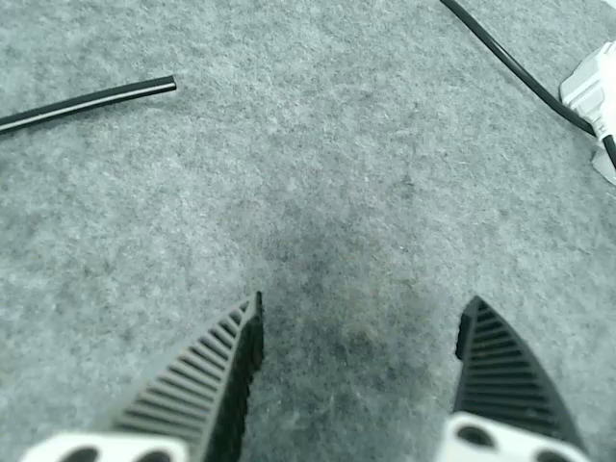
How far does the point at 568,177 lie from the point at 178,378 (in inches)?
9.63

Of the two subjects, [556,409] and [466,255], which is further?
[466,255]

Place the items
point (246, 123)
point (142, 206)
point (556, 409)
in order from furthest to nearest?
point (246, 123) > point (142, 206) > point (556, 409)

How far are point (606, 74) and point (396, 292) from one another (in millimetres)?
192

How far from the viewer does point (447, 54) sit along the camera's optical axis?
247mm

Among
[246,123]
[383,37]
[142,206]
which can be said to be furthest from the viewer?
[383,37]

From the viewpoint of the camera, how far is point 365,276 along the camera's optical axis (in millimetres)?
175

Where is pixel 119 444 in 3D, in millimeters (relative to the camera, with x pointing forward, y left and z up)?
(71, 31, -35)

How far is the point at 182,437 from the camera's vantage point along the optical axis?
7.8 cm

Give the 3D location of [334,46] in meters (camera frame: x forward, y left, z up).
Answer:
(0.215, -0.014, 0.092)

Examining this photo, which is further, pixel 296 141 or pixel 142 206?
pixel 296 141

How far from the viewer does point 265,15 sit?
20.5cm

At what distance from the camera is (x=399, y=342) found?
171 mm

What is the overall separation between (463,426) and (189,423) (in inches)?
1.92

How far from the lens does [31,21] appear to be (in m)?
0.16

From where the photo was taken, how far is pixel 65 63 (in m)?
0.16

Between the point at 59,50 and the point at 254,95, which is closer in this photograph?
the point at 59,50

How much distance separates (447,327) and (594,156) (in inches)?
6.53

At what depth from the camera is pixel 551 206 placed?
0.23m

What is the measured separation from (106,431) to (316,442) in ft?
0.29

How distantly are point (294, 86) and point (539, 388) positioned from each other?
0.15m

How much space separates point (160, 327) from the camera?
14.0cm

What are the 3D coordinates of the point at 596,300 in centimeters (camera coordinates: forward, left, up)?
(22.1, -14.7, -3.5)
